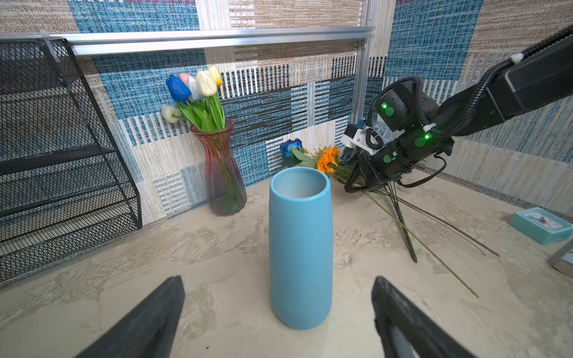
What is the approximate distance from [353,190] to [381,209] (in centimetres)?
10.4

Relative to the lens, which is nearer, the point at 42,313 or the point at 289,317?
the point at 289,317

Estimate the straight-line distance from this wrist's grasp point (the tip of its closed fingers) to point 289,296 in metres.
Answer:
0.201

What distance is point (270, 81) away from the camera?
0.597 m

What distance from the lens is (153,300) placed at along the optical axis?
0.074 metres

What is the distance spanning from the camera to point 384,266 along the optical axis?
14.69 inches

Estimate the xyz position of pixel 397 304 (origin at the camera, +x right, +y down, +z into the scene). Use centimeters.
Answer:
(4.8, 4.9, 7.9)

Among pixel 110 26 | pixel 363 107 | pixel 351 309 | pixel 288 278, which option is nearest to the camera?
pixel 288 278

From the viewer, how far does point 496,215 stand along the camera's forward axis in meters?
0.461

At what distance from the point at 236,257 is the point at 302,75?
544 millimetres

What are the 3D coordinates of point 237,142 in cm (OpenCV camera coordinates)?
(-11.6, -8.5, 61.0)

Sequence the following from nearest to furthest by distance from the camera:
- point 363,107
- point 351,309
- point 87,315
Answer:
1. point 351,309
2. point 87,315
3. point 363,107

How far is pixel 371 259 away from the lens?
38.9 cm

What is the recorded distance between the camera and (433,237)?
0.422m

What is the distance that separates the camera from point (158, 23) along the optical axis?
41.0 centimetres

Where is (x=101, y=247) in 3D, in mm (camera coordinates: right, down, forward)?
(-405, 164, 468)

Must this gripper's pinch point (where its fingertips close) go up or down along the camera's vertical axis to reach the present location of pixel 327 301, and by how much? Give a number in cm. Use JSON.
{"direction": "down", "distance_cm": 12.2}

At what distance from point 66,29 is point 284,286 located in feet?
1.757

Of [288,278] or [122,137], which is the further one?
[122,137]

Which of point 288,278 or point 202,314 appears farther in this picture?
point 202,314

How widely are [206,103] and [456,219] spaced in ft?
1.969

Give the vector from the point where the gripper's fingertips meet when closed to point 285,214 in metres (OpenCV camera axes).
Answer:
(0.011, -0.009, 0.121)

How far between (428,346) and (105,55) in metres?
0.563

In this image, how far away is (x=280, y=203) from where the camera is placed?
213 millimetres

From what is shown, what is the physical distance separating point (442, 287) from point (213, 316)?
383 millimetres

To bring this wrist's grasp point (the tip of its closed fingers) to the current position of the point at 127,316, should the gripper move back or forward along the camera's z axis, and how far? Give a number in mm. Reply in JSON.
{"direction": "back", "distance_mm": 27}

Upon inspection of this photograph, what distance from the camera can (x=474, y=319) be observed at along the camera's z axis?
295 mm
